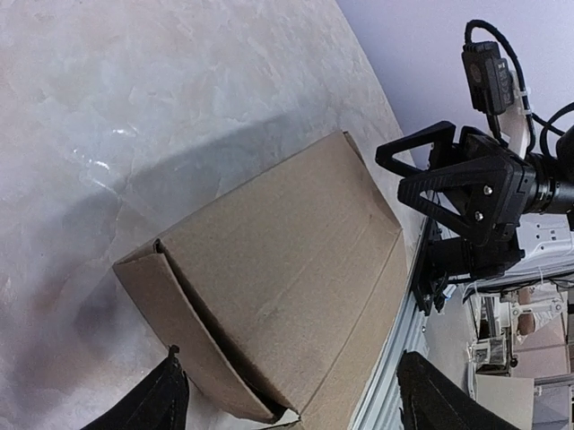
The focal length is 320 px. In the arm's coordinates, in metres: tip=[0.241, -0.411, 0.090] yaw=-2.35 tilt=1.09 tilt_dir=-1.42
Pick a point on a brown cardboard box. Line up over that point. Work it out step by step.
Brown cardboard box: at (275, 286)
Spot straight below the gripper: (244, 365)
Offset right in the picture: about 0.016 m
Offset up in the picture: about 0.032 m
Picture right, in the arm's axes = (cos(yaw), sin(yaw)) = (cos(-2.35), sin(-2.35)) = (-0.703, -0.711)
Picture up, in the arm's axes = (-sin(yaw), cos(yaw)) = (0.711, -0.703)
Move = offset right * picture right + offset up * picture up = 0.016 * (-0.703, -0.711) + 0.032 * (0.711, -0.703) = (0.012, -0.034) m
New position = tip + move = (0.241, -0.411) + (0.012, -0.034) = (0.253, -0.445) m
Distance to move = sqrt(0.012^2 + (-0.034)^2) = 0.036 m
Lined up before the move (within 0.02 m)? 0.036 >= 0.02, so no
